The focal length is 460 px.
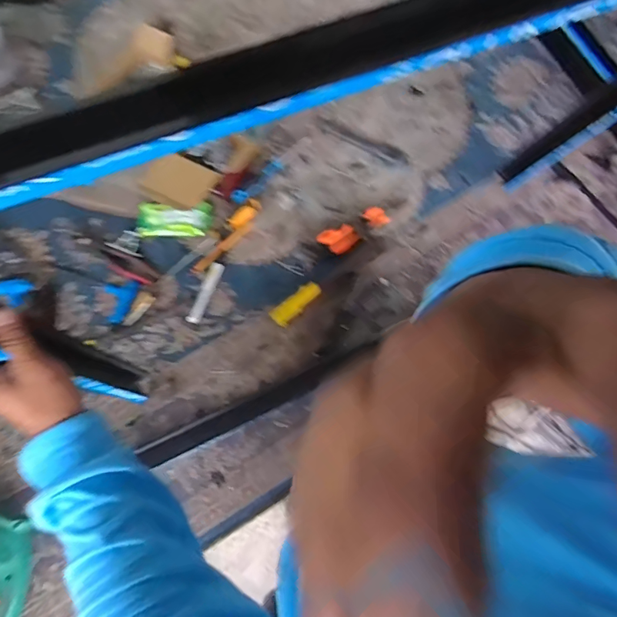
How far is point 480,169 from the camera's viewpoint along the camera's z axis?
2.987 ft

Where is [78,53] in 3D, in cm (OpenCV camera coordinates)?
(-51.9, -57.4, 102.7)

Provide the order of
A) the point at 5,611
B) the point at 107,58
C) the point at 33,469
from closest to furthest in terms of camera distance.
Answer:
the point at 33,469, the point at 5,611, the point at 107,58

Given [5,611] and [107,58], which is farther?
[107,58]

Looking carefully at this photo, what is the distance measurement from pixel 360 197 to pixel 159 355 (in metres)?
0.479

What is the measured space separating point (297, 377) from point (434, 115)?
612mm

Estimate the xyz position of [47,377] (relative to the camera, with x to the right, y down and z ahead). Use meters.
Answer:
(-0.228, 0.060, 0.399)

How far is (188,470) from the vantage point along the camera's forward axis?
0.729 meters

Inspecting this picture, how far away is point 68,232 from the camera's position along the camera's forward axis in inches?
34.37

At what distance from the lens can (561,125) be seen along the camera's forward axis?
99.0 centimetres

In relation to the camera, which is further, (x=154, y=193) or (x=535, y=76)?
(x=535, y=76)

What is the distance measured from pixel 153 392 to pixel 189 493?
0.176 metres

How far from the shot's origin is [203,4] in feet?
3.380

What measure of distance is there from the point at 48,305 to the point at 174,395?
297 millimetres

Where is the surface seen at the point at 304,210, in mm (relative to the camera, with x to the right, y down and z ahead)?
(-8, -186, 868)

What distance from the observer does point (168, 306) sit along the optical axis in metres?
0.816

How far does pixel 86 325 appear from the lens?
0.808 meters

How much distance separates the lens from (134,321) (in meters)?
0.810

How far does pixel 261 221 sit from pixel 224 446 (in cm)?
41.3

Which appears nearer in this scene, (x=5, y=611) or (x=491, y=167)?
(x=5, y=611)

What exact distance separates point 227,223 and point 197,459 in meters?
0.415

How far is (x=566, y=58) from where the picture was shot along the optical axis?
97.1 cm

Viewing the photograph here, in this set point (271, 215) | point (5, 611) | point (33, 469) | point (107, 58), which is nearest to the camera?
point (33, 469)
